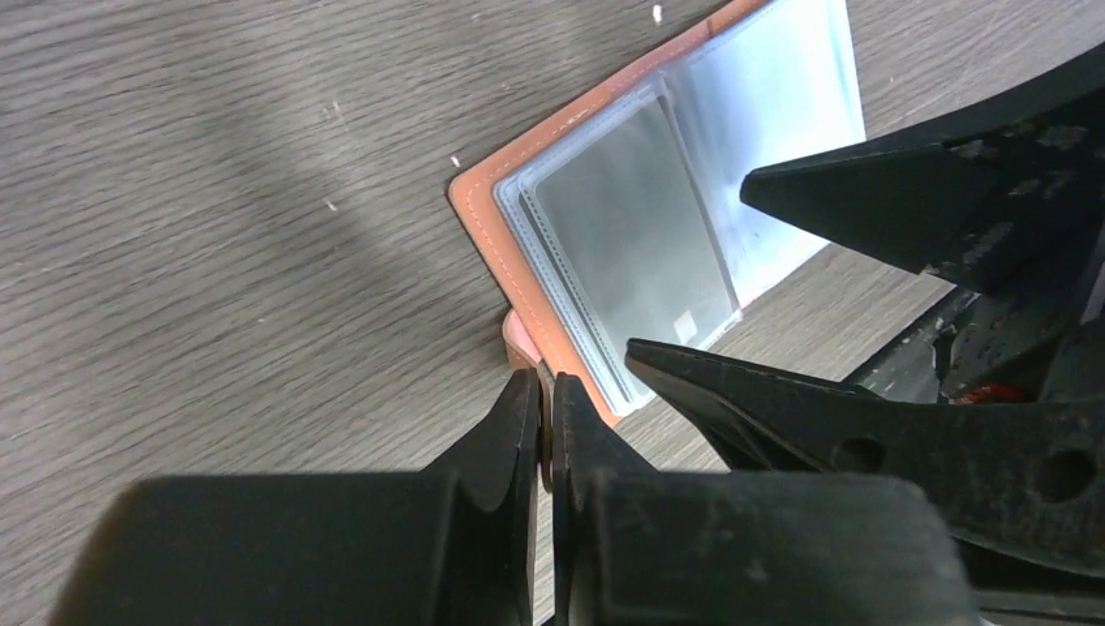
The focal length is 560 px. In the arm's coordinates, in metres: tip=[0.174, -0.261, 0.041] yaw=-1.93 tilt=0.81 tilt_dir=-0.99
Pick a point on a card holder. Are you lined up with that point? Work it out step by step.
Card holder: at (627, 248)
Spot straight below the gripper: (490, 353)
Gap right in the image ~ 0.047 m
Gap up in the image ~ 0.029 m
Image right, in the arm's axes = (cos(yaw), sin(yaw)) = (cos(-1.93), sin(-1.93)) = (-0.352, -0.936)
Image up, in the arm's axes = (-sin(yaw), cos(yaw)) = (0.936, -0.352)
Move = gap right * image right + gap up * image up = 0.047 * (-0.352, -0.936) + 0.029 * (0.936, -0.352) = (0.011, -0.054) m
Target = tip + move = (0.174, -0.261) + (0.011, -0.054) = (0.185, -0.315) m
Length of the move = sqrt(0.011**2 + (-0.054)**2) = 0.055 m
Lined up (within 0.02 m)? 0.055 >= 0.02, so no
